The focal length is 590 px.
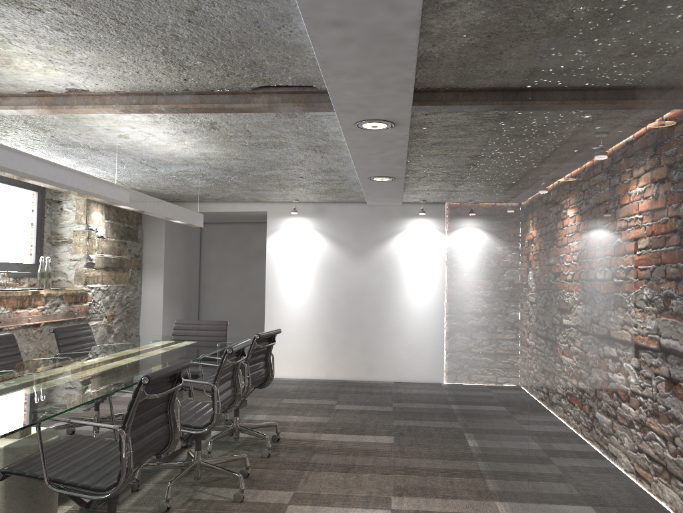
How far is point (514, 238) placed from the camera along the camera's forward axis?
2984mm

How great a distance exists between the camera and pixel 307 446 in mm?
4271

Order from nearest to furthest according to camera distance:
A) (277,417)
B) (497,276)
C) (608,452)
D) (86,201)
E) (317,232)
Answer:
(608,452) < (497,276) < (277,417) < (86,201) < (317,232)

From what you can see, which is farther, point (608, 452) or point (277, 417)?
point (277, 417)

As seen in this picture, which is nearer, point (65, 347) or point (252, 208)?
point (65, 347)

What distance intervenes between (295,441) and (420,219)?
352 cm

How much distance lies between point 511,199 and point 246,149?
6.88ft

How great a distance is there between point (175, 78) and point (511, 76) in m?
1.58

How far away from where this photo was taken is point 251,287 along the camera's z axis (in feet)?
28.4

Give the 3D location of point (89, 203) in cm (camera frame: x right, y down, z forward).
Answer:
(-260, -55, 611)

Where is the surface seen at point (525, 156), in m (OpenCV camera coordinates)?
(0.86, -0.46, 2.75)

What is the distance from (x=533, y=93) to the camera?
8.55ft

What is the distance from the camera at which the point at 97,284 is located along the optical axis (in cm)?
629

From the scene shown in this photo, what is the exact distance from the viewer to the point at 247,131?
3.83 meters

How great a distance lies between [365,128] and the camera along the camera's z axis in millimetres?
3138

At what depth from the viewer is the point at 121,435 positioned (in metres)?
2.15

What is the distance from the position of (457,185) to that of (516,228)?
292cm

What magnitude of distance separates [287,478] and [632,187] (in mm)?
2780

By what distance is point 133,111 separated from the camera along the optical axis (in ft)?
10.1

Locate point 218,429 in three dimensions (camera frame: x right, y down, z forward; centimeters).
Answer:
(-88, 123, 421)

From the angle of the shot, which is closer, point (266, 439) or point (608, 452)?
point (608, 452)

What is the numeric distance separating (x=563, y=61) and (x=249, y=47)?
4.02ft

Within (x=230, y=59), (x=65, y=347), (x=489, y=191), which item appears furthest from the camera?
(x=65, y=347)
